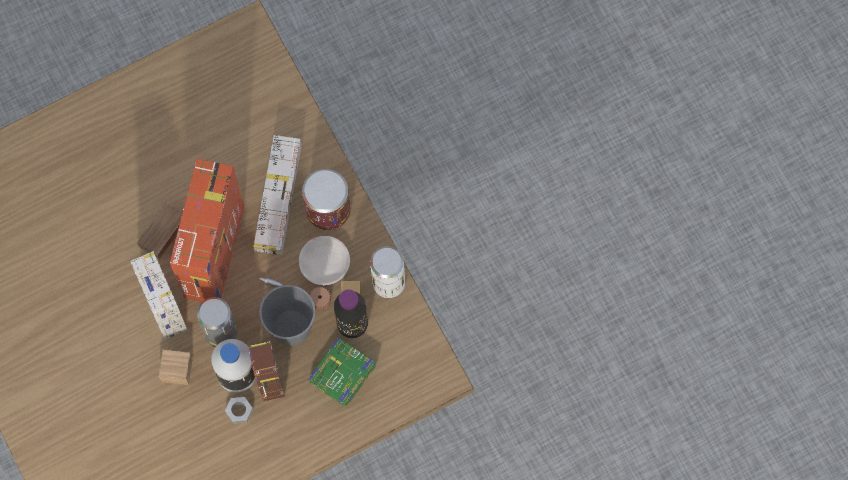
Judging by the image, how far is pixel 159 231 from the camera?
14.403 ft

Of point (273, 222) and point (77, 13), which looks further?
point (77, 13)

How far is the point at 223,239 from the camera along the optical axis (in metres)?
4.273

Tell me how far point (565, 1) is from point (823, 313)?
2.551ft

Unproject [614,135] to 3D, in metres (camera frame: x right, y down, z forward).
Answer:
(0.361, -0.198, 5.093)

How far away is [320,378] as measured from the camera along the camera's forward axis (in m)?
4.319

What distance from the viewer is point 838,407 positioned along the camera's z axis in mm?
4945

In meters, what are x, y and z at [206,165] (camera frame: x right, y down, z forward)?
(-0.341, -0.117, 4.214)

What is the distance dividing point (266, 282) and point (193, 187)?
254mm

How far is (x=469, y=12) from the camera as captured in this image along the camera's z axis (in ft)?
16.942

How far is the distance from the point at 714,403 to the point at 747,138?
518 millimetres

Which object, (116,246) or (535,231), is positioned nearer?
(116,246)

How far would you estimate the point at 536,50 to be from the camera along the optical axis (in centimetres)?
514.1

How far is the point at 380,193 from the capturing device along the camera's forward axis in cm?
506.8

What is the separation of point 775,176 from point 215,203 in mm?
1318

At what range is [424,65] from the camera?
202.20 inches

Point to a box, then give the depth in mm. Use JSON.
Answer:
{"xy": [207, 231], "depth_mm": 4185}
